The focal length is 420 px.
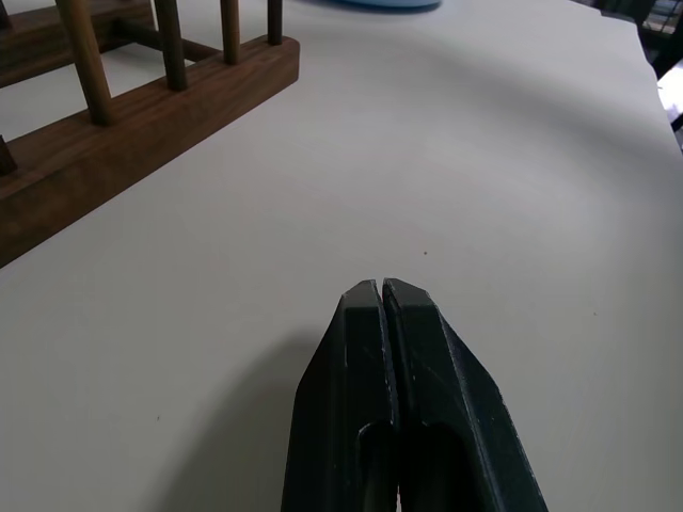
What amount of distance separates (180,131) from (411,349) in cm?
13.9

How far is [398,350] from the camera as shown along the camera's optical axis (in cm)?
7.0

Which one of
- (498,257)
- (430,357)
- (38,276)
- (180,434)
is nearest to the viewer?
(430,357)

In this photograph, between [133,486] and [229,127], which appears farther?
[229,127]

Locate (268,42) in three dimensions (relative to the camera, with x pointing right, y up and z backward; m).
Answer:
(-0.039, 0.115, -0.222)

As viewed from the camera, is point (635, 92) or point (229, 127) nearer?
point (229, 127)

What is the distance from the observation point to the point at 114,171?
0.468 ft

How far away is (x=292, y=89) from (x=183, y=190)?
0.105m

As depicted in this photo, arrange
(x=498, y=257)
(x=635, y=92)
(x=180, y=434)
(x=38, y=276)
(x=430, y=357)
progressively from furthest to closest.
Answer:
(x=635, y=92) → (x=498, y=257) → (x=38, y=276) → (x=180, y=434) → (x=430, y=357)

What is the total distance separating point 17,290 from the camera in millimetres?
114

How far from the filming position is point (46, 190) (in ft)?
0.402

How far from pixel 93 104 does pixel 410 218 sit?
118 millimetres

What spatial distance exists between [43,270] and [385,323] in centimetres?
10.3

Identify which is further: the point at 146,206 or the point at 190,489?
the point at 146,206

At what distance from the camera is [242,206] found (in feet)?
0.503

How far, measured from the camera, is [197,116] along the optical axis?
0.173 metres

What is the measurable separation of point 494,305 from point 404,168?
0.078 meters

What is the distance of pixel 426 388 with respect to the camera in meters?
0.062

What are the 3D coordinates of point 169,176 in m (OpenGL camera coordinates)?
(-0.065, 0.031, -0.159)

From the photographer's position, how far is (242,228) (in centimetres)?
14.5

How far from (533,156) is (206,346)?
0.182 m

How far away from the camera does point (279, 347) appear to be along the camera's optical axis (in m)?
0.113

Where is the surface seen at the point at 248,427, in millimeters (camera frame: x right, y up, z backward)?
(-22, -39, -97)
